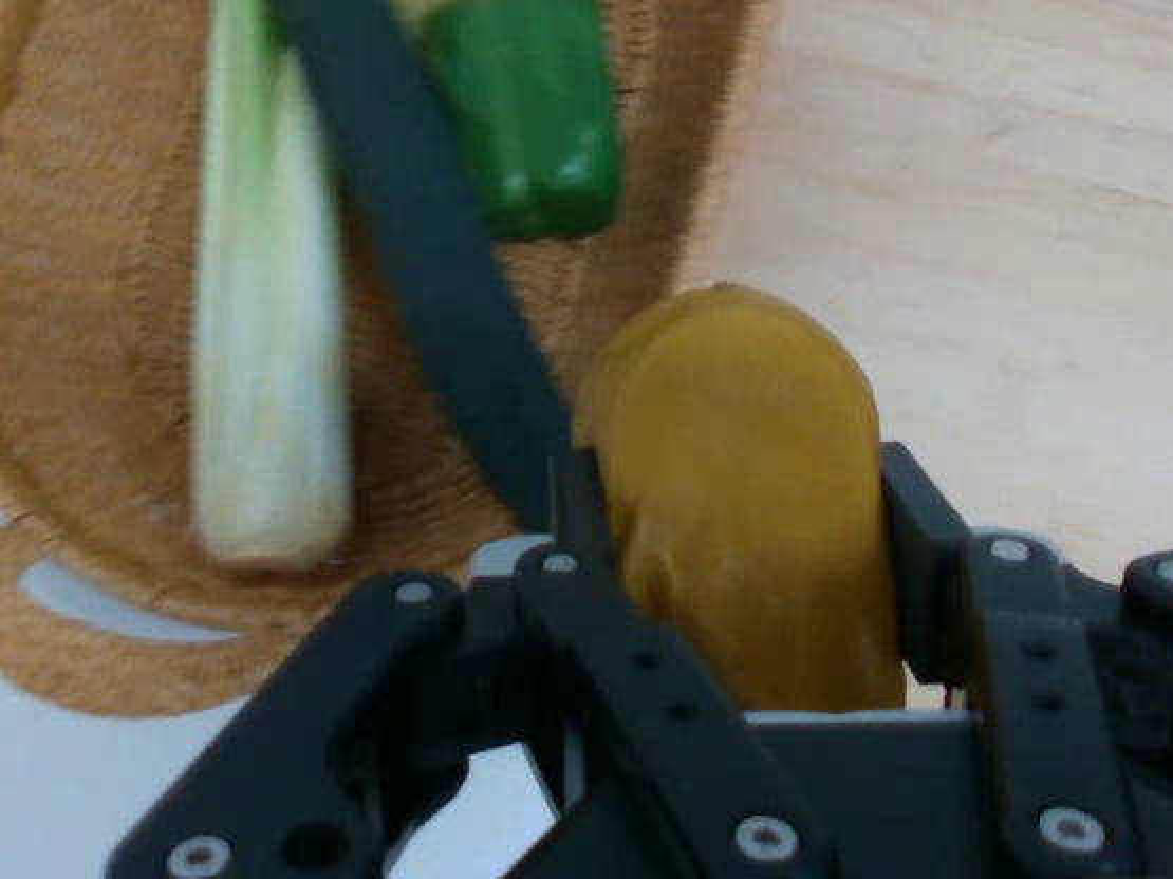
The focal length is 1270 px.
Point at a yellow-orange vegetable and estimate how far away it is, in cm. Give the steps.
Location: (747, 501)
Endpoints: (610, 517), (879, 489)
Span in pixels = sqrt((879 - 610)^2 + (517 - 489)^2) = 270 px
True span ≈ 3.6 cm
Depth = focal length * true span / span in pixels = 1270 * 3.6 / 270 = 16.9 cm
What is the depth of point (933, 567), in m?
0.15
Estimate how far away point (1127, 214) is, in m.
0.49
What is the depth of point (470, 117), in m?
0.43
